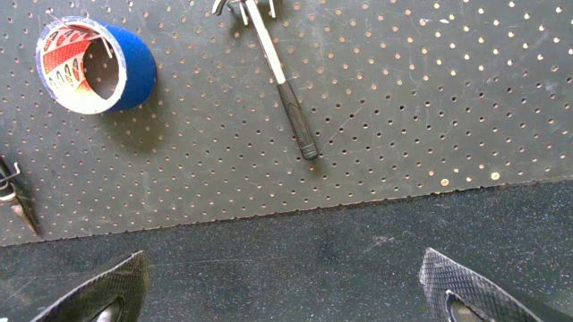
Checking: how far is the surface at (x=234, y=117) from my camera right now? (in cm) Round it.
about 33 cm
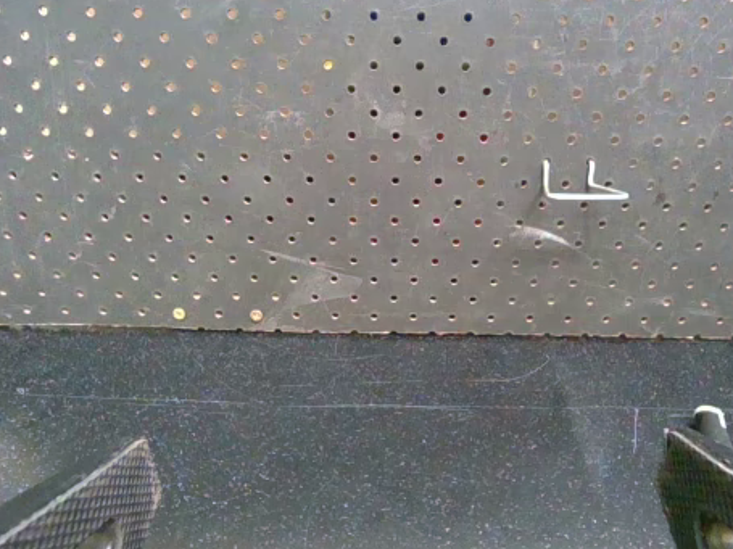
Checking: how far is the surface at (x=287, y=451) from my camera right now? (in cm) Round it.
about 28 cm
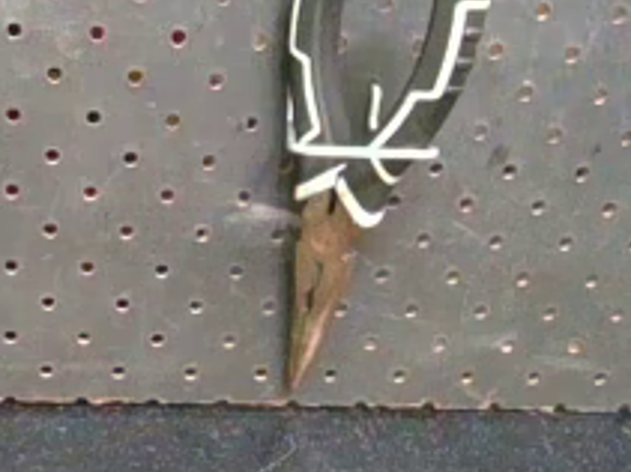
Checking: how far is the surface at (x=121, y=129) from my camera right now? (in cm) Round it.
about 31 cm
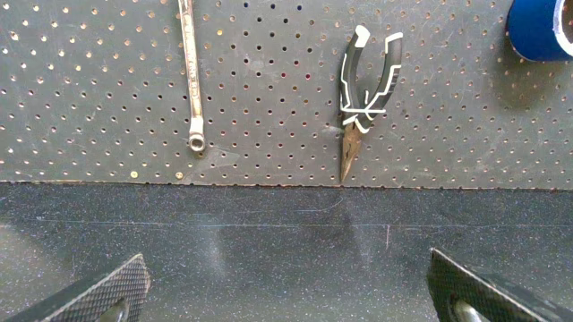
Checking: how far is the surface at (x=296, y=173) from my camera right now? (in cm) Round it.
about 35 cm
